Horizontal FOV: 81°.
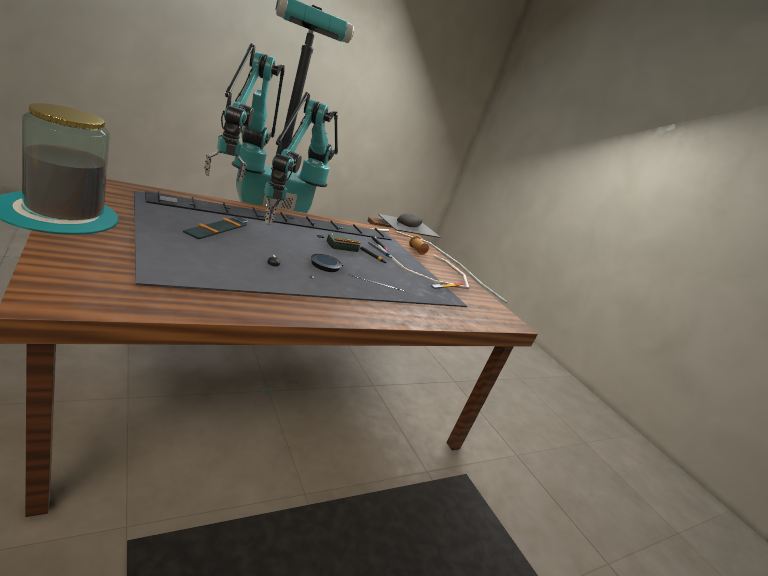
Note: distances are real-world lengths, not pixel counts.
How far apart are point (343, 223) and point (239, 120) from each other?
0.875 metres

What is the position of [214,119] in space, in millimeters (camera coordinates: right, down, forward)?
(-1322, -1315, 3477)

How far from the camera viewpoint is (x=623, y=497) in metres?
2.342

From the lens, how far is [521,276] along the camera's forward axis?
12.971 ft

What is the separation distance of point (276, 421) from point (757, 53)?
3.363 metres

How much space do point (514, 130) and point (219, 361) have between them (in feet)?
10.955

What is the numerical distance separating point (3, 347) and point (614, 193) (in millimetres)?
3710

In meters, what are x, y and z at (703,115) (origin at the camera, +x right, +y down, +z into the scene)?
(2.017, -1.089, 2.813)

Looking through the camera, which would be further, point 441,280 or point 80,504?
point 441,280

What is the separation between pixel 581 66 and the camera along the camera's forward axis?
3591 mm

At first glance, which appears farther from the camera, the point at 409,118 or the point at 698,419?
the point at 409,118

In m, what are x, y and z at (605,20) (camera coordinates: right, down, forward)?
(1.710, -2.065, 3.440)

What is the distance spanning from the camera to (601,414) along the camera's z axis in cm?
305.6

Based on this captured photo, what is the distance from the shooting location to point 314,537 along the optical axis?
1.582m

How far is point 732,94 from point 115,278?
3397mm

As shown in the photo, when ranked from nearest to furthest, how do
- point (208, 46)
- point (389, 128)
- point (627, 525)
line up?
point (627, 525) → point (208, 46) → point (389, 128)

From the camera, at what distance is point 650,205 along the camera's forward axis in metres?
3.050

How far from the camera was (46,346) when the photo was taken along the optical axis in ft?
3.676

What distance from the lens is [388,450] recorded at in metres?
2.090

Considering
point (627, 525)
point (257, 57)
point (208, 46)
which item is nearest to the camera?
point (257, 57)

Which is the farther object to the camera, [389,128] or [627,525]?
[389,128]

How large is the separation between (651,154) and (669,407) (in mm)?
1699

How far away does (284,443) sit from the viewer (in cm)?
192.4
